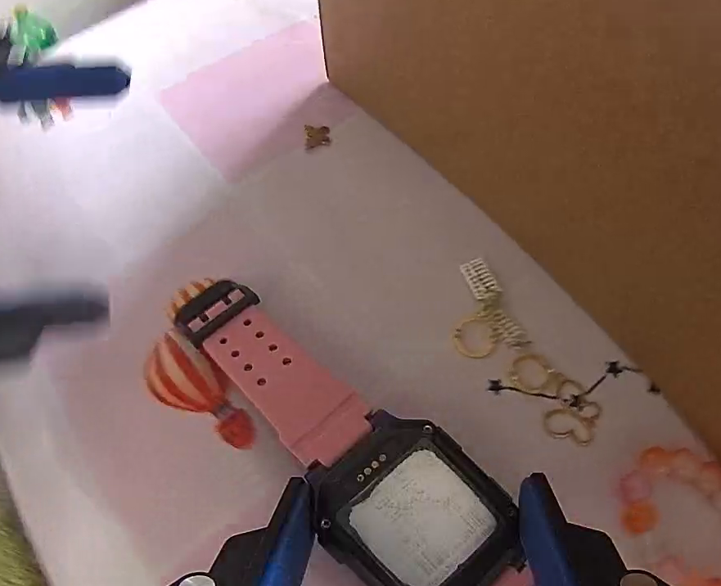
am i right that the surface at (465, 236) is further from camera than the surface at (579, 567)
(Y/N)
Y
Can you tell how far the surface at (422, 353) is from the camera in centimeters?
15.5 cm, roughly.
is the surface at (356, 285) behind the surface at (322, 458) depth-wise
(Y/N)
Y
